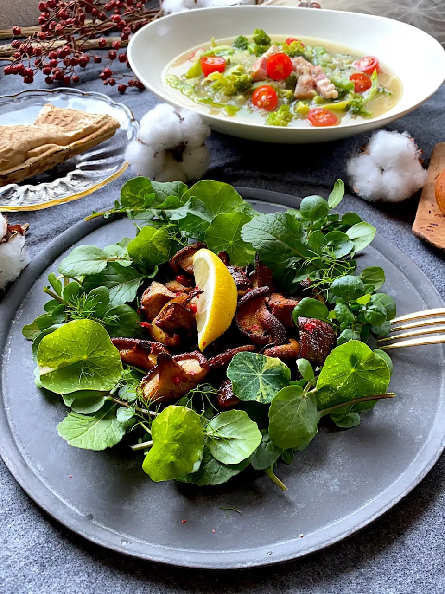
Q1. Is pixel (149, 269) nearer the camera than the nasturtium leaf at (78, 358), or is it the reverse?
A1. the nasturtium leaf at (78, 358)

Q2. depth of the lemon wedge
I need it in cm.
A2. approximately 48.4 cm

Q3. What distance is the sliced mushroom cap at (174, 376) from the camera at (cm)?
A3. approximately 46.5 cm

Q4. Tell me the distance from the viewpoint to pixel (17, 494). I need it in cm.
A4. approximately 46.6 cm

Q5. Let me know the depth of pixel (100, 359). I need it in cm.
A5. approximately 47.2 cm

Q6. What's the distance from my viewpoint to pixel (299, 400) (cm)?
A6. approximately 45.4 cm

